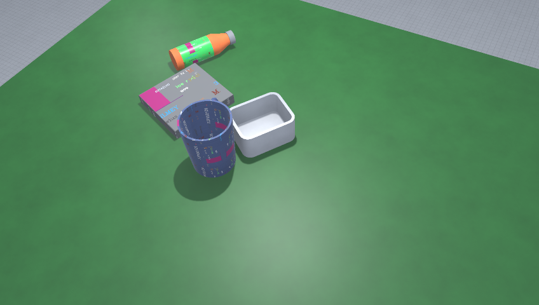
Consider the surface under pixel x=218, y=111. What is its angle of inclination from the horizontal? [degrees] 87
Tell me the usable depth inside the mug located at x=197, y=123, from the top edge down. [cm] 10.3
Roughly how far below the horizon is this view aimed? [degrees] 52
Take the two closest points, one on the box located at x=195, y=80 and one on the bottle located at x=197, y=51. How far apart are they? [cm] 0.8
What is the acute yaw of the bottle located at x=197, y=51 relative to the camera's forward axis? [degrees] 63
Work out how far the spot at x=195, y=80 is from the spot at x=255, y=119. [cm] 15.9
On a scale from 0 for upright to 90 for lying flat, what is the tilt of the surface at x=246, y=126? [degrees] 90
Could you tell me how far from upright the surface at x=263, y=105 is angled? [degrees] 0
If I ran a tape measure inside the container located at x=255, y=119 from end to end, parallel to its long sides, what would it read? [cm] 9.7
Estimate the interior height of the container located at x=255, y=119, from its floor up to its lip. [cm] 4.7
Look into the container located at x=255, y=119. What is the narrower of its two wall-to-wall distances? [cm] 7.6
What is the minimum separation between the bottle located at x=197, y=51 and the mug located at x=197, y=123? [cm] 18.4
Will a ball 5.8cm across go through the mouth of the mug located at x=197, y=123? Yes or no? yes
